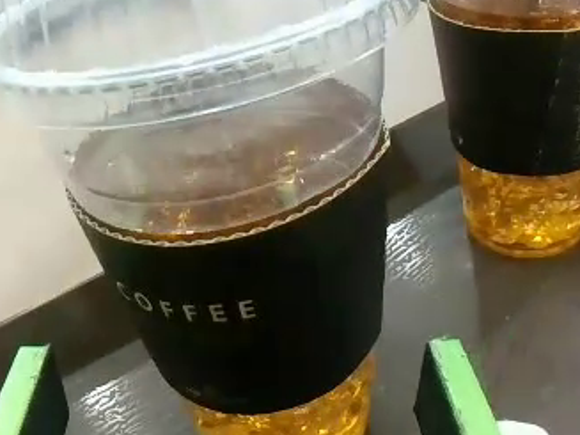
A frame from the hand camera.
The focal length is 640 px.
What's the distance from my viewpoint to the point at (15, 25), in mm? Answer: ~96 mm
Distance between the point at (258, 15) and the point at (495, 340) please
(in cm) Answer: ~17.5 cm
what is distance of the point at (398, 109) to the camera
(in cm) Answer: ~39.3 cm
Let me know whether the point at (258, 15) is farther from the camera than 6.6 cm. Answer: yes
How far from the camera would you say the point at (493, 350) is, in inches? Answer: ~8.9 in
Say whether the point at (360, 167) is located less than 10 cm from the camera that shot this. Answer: no
